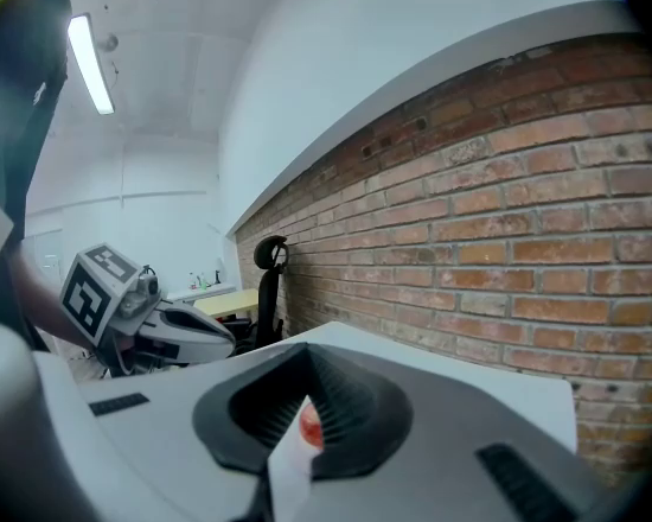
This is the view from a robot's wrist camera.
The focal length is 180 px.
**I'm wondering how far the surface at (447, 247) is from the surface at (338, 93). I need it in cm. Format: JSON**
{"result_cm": 49.8}

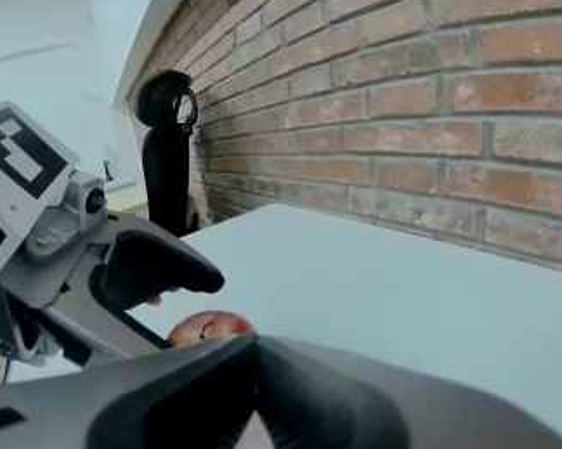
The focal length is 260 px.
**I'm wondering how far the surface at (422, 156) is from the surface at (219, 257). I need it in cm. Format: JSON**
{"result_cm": 36.7}

